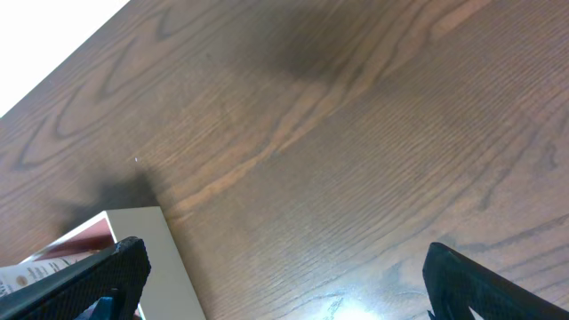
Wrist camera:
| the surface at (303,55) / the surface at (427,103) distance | 16.0 centimeters. |
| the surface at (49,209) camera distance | 45.6 centimeters. |
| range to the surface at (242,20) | 40.1 centimeters. |
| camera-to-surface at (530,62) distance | 30.3 centimeters. |
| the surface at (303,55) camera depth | 37.1 centimeters. |
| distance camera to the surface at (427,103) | 32.6 centimeters. |
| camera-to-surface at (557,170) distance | 28.7 centimeters. |
